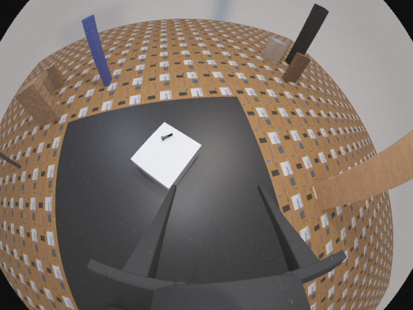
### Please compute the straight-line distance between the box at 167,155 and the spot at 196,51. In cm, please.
The distance of the box at 167,155 from the spot at 196,51 is about 221.6 centimetres.

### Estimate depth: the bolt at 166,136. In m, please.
The z-distance from the camera to the bolt at 166,136 is 0.304 metres.

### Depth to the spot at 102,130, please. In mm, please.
The estimated depth of the spot at 102,130 from the camera is 339 millimetres.

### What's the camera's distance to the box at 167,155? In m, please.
Along the camera's viewing axis, the box at 167,155 is 0.294 metres out.

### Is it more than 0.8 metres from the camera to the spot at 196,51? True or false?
true

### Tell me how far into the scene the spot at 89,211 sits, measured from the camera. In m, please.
The distance between the lens and the spot at 89,211 is 0.250 metres.

